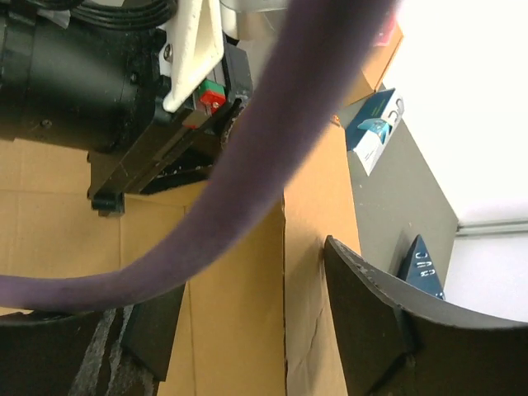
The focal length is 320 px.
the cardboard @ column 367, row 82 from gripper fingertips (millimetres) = 382
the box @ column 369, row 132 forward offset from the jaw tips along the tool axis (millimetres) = 297
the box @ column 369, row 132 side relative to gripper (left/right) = right
